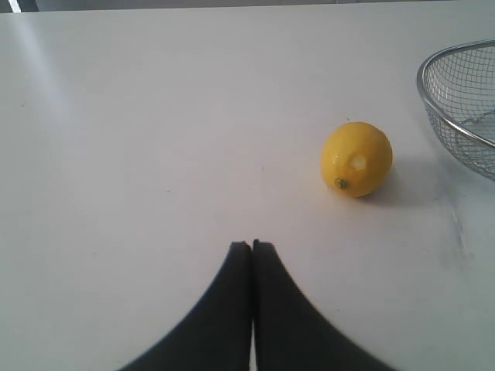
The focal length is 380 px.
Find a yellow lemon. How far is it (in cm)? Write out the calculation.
Position in the image: (356, 154)
Edges: (339, 191), (372, 126)
Span in the image = √((372 - 339)² + (191 - 126)²) = 73 px
Physical span ≈ 5.7 cm
Depth = focal length · physical span / span in the image = 380 · 5.7 / 73 = 29.7 cm
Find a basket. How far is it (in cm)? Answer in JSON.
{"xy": [456, 79], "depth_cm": 40.2}
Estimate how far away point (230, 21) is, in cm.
61.6
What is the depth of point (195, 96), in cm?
44.6
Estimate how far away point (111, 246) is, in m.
0.282
